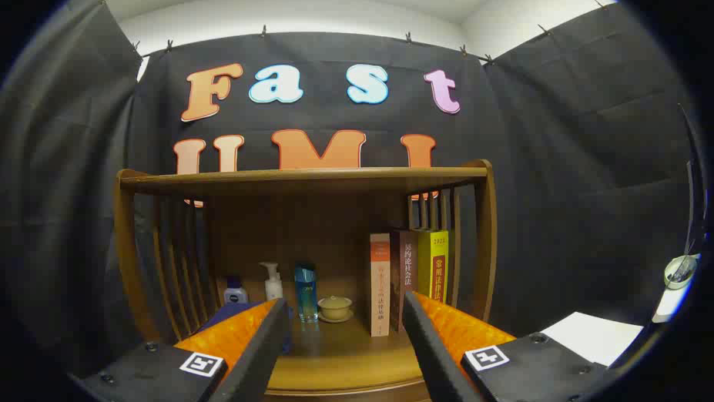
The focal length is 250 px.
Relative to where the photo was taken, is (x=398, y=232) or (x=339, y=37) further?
(x=339, y=37)

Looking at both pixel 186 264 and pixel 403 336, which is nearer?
pixel 186 264

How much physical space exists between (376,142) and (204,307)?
889 millimetres

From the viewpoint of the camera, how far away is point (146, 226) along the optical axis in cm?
76.9

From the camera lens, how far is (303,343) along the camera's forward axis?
18.32 inches

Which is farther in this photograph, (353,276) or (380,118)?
(380,118)

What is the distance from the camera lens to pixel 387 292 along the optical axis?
49.9cm

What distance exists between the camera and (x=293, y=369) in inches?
14.15

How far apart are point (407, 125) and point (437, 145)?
16.9 cm

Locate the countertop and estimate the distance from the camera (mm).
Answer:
(340, 366), 377 mm

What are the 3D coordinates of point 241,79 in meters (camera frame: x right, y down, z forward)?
(-0.507, -0.626, 0.919)

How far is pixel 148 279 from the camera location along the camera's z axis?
0.726 metres

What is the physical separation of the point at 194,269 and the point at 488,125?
4.691 feet

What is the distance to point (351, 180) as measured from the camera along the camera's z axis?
1.158 ft

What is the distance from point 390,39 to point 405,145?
790 millimetres

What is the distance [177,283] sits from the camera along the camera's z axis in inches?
15.45

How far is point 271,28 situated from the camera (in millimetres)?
1041

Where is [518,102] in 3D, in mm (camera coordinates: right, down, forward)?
(949, -642, 1131)
